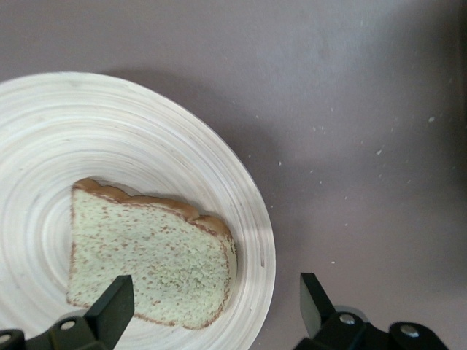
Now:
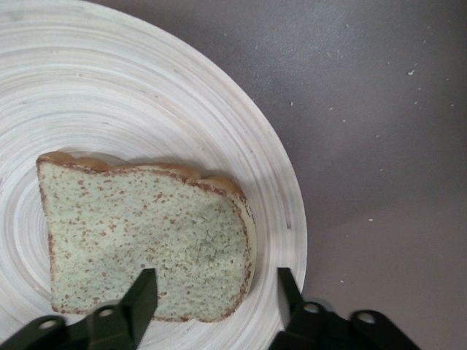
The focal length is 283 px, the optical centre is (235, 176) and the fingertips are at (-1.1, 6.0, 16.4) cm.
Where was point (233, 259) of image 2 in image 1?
[215, 284]
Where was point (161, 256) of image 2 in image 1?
[160, 273]
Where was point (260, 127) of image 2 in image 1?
[250, 189]
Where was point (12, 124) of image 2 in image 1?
[56, 154]
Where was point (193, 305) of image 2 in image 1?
[180, 314]
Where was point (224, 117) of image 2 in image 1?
[223, 176]
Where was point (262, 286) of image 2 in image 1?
[236, 306]
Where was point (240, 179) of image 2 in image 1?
[229, 221]
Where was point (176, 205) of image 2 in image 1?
[177, 237]
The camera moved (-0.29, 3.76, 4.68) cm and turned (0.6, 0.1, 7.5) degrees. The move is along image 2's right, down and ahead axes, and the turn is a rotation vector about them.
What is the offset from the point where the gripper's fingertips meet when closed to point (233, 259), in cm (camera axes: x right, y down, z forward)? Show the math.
Same point in image 1: (215, 284)
Lens distortion: small
Without the rotation = (215, 284) rotated by (-0.6, -0.1, -7.5) degrees = (229, 289)
Shift in y = 289 - 259 = 30 px
Pixels from centre = 289 - 176 = 113 px
Depth = (focal length * move down - pixels from centre * move ahead) / shift = (283 * 3.76 - 113 * 4.68) / 30 = (1064.08 - 528.84) / 30 = 535.24 / 30 = 17.8 cm
Right of the camera = (x - centre x) * depth / focal length = (233 - 235) * 17.8 / 283 = -0.1 cm
Down from the camera = (y - centre y) * depth / focal length = (259 - 176) * 17.8 / 283 = 5.2 cm
Offset = (right, down, depth) - fingertips = (-0.1, 5.2, 17.8) - (-1.1, 6.0, 16.4) = (1.0, -0.8, 1.4) cm
Would closing now pinch that exact spot? maybe
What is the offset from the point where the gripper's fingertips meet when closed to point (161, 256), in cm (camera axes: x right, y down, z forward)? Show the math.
Same point in image 1: (160, 273)
Lens distortion: small
Without the rotation = (160, 273) rotated by (-0.6, -0.1, -7.5) degrees = (173, 285)
Shift in y = 285 - 256 = 29 px
Pixels from centre = 285 - 176 = 109 px
Depth = (focal length * move down - pixels from centre * move ahead) / shift = (283 * 3.76 - 109 * 4.68) / 29 = (1064.08 - 510.12) / 29 = 553.96 / 29 = 19.1 cm
Right of the camera = (x - centre x) * depth / focal length = (161 - 235) * 19.1 / 283 = -5.0 cm
Down from the camera = (y - centre y) * depth / focal length = (256 - 176) * 19.1 / 283 = 5.4 cm
Offset = (right, down, depth) - fingertips = (-5.0, 5.4, 19.1) - (-1.1, 6.0, 16.4) = (-3.9, -0.6, 2.7) cm
Would closing now pinch that exact spot? no
